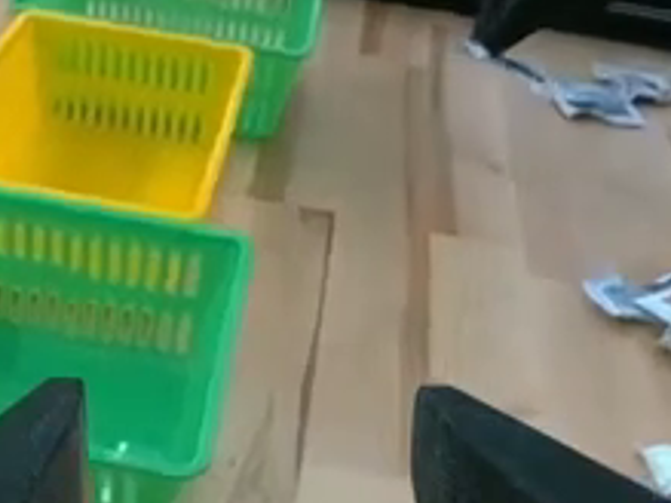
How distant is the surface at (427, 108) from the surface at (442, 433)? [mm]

489 millimeters.

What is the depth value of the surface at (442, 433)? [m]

0.099 meters.

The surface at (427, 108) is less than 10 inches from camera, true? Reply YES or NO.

NO.

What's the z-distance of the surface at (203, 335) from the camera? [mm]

345 millimeters.

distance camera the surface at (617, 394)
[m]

0.405 meters.

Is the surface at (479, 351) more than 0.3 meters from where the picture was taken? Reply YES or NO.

YES.

